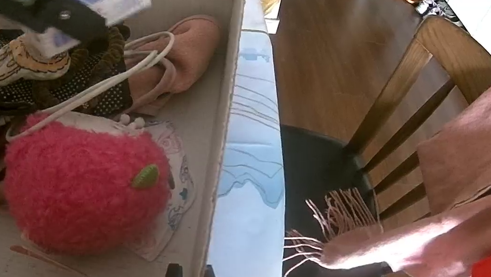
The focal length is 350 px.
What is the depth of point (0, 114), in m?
0.199
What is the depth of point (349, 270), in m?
0.554
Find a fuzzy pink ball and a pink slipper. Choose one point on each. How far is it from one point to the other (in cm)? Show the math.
Fuzzy pink ball: at (74, 200), depth ≈ 15.9 cm
Pink slipper: at (197, 34), depth ≈ 25.6 cm
Offset across the image ≈ 14.0 cm
Depth offset = 25.6 − 15.9 = 9.7 cm
Straight-line distance = √(offset across the image² + depth offset²) = √(14.0² + 9.7²) = 17.0 cm
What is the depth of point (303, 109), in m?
1.234
